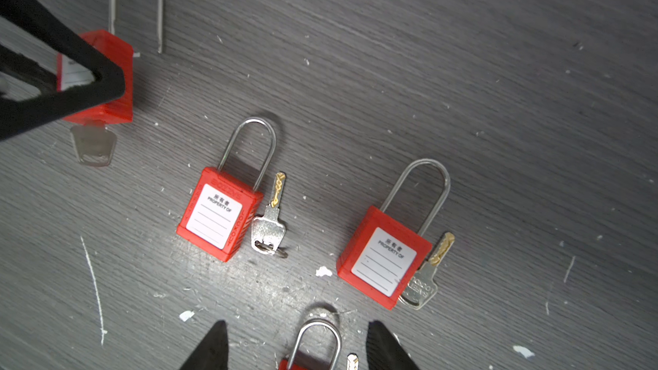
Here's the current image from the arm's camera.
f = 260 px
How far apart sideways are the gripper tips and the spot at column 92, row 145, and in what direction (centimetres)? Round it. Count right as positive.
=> -13
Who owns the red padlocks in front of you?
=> I can't tell from the photo who owns them.
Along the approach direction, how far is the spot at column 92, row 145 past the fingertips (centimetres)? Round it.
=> 9
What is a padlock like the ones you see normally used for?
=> It is used to lock something so that it can't be opened or operated without the key.
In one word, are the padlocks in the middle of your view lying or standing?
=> Lying
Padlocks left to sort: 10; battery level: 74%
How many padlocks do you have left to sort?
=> 10 padlocks
